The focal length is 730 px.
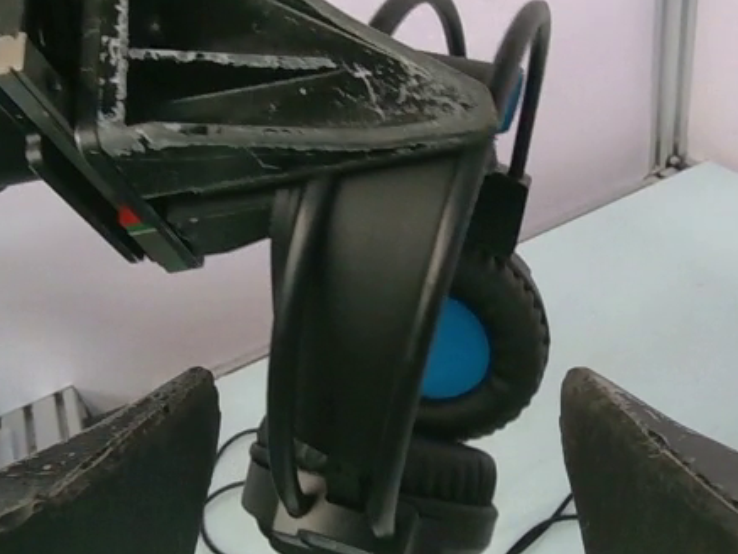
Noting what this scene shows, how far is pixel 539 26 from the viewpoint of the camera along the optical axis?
0.192m

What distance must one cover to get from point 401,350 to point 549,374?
0.463 meters

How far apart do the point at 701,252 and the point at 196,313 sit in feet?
1.637

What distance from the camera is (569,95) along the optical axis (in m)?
0.799

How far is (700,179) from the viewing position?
796mm

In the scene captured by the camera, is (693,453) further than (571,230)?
No

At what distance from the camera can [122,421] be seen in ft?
0.369

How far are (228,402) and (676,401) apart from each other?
14.80 inches

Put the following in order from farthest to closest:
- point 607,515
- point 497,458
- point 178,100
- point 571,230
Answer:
point 571,230
point 497,458
point 178,100
point 607,515

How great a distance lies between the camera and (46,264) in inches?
25.52

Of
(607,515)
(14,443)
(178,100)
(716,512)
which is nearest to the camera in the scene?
(716,512)

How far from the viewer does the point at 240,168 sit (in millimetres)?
157

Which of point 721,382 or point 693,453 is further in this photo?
point 721,382

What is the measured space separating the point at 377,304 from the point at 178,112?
62mm

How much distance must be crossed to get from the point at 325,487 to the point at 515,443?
1.262 feet

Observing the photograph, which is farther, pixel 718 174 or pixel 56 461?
pixel 718 174

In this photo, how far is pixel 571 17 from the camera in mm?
754

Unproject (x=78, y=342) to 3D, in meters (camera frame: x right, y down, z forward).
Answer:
(-0.275, 0.062, 0.695)

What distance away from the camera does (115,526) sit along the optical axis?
9.6 centimetres

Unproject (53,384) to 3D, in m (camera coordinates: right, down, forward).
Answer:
(-0.304, 0.104, 0.705)

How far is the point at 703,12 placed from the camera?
2.514 feet

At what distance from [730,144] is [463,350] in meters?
0.710

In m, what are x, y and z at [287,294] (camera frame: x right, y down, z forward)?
(-0.019, 0.004, 0.171)
